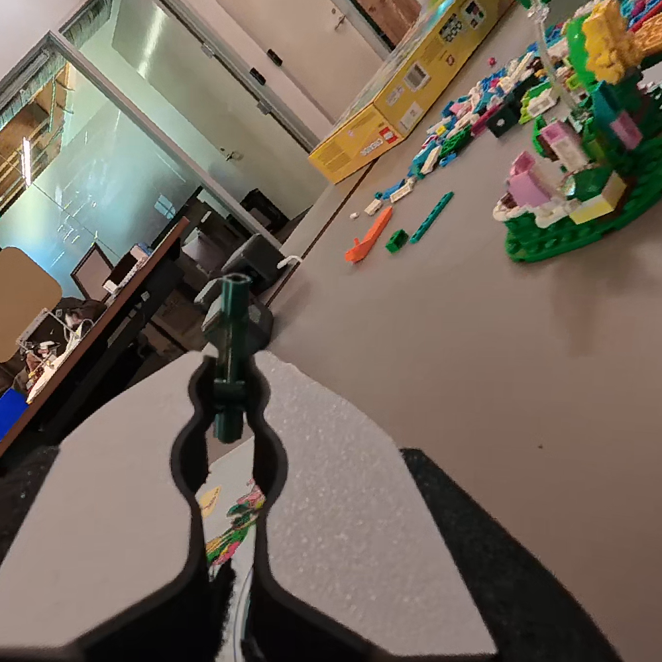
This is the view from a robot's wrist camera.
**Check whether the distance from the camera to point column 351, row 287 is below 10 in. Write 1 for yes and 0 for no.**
0

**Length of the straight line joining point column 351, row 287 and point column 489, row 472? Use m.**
Roughly 0.286 m

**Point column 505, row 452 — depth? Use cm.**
Roughly 20.9 cm

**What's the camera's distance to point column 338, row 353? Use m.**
Roughly 0.391 m

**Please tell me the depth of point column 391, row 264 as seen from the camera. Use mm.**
Roughly 446 mm

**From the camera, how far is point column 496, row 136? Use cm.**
Roughly 46.6 cm

